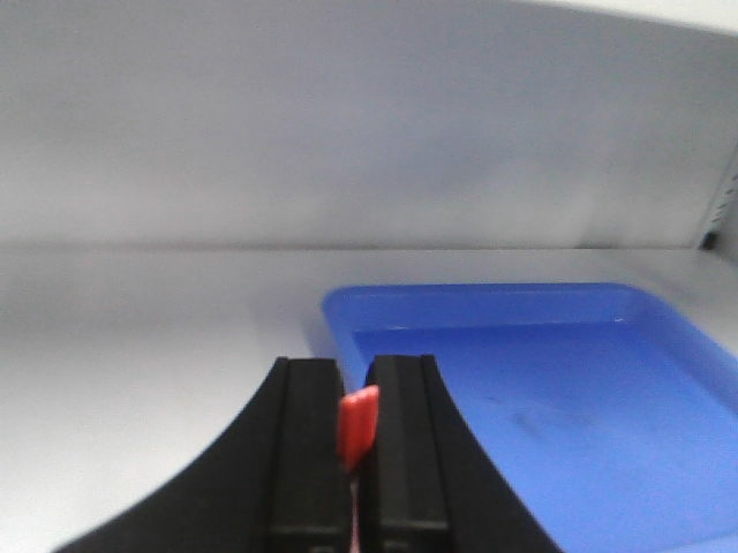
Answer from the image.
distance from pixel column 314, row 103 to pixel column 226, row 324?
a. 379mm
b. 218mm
b. 218mm

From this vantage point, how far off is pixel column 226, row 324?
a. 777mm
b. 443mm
b. 443mm

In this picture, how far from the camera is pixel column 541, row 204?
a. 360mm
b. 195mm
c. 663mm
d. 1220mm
c. 663mm

